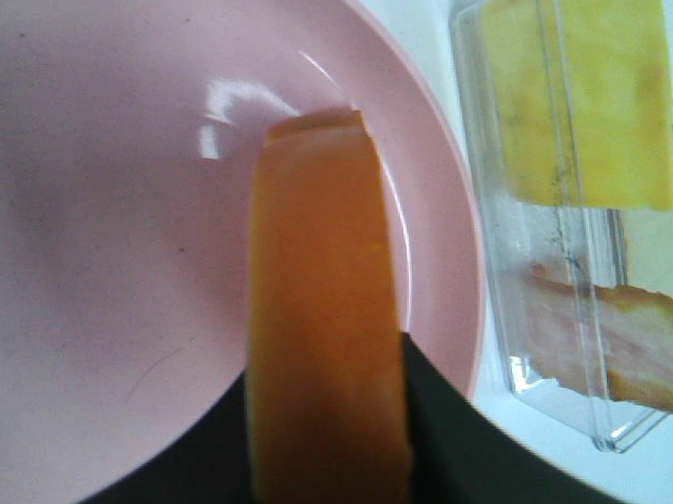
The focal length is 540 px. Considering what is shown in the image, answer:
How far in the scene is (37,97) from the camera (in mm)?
136

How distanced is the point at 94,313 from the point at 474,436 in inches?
4.37

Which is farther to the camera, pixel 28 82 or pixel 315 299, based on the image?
pixel 28 82

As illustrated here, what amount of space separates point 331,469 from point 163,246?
109 mm

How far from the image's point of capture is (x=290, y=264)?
0.217ft

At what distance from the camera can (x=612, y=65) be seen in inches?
6.76

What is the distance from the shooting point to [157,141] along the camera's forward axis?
0.153 m

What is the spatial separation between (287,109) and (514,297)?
0.132 meters

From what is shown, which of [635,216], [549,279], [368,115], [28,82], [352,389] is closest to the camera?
[352,389]

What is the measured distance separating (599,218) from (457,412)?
0.237 meters

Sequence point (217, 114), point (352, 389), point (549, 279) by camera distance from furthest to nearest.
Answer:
point (549, 279) > point (217, 114) > point (352, 389)

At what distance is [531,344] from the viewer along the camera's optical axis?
237 millimetres

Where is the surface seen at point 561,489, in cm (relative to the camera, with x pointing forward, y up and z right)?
(6.5, -2.8, 2.6)

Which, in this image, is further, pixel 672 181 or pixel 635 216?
pixel 635 216

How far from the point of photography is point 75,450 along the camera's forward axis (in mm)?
148

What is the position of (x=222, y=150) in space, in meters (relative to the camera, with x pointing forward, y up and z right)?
(0.164, 0.031, -0.035)

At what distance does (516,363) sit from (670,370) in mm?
73

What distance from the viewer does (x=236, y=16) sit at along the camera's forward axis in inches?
6.15

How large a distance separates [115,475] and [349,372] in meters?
0.120

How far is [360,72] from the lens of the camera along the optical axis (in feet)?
0.570

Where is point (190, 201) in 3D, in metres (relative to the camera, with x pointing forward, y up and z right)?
(0.160, 0.015, -0.044)

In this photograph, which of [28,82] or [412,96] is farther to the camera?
[412,96]

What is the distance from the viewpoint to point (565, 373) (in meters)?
0.220
